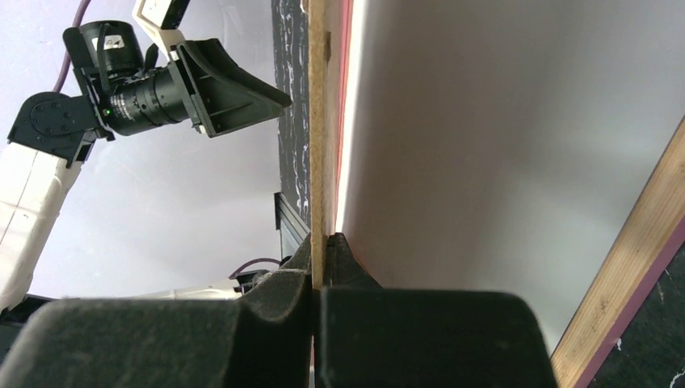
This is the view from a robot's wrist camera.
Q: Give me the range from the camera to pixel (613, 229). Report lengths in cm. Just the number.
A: 17.5
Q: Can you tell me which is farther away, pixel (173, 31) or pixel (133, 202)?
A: pixel (133, 202)
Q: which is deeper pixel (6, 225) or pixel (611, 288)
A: pixel (6, 225)
